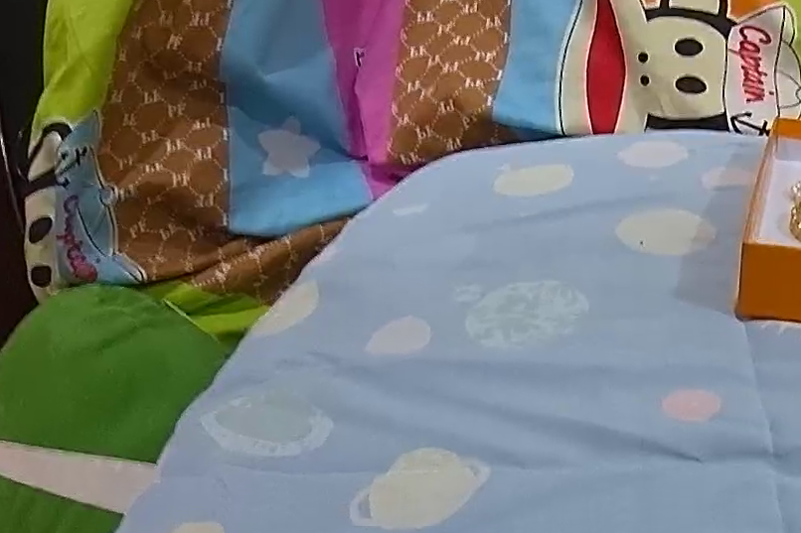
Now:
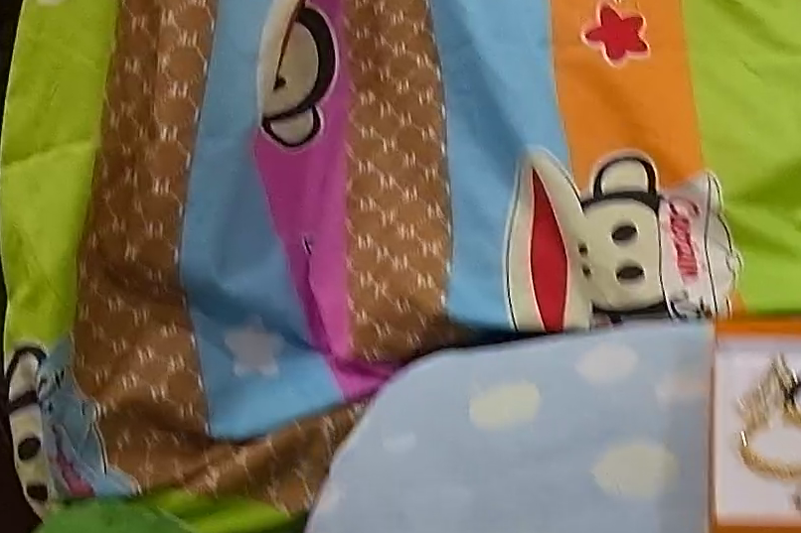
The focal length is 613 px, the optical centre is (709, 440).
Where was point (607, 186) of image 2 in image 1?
[676, 3]
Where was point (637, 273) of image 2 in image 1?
[698, 86]
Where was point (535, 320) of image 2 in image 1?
[584, 124]
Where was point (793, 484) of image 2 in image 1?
out of view
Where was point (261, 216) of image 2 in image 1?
[313, 23]
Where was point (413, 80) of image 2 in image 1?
out of view
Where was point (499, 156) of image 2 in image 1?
out of view
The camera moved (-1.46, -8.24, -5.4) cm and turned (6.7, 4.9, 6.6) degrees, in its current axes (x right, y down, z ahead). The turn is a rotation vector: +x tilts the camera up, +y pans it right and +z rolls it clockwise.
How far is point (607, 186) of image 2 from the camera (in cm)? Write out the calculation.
In image 1: (676, 3)
Lens distortion: too large to triangulate
Depth by eye ≈ 50.4 cm
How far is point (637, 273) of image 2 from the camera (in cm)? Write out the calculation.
In image 1: (698, 86)
Lens distortion: too large to triangulate
Depth by eye ≈ 51.8 cm
